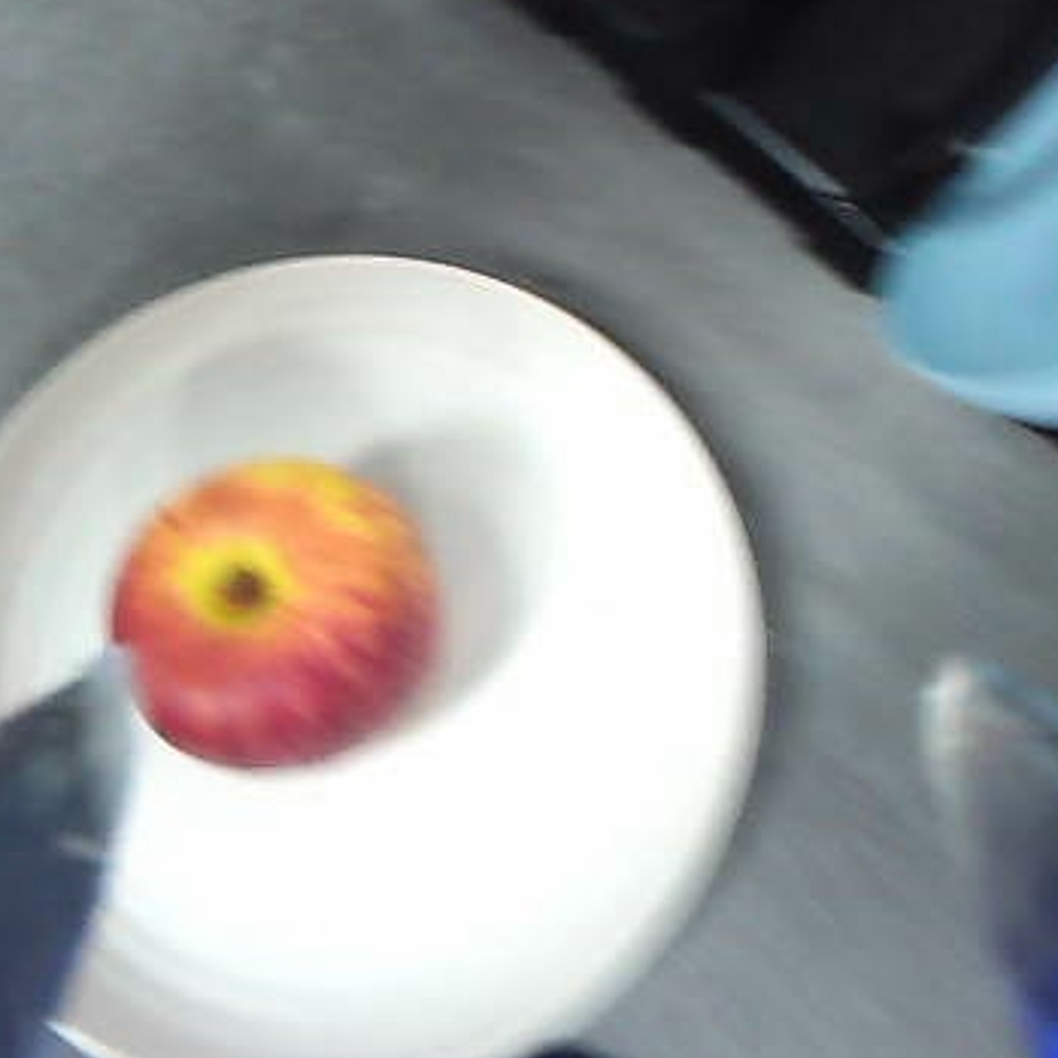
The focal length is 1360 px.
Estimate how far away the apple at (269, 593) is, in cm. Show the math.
True size ≈ 6.4 cm
Endpoints: (221, 471), (332, 754)
Size in the image = √((332 - 221)² + (754 - 471)²) = 304 px
Depth = focal length × true size / size in the image = 1360 × 6.4 / 304 = 28.6 cm
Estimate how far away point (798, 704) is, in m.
0.338
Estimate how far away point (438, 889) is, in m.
0.326
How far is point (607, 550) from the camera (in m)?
0.343
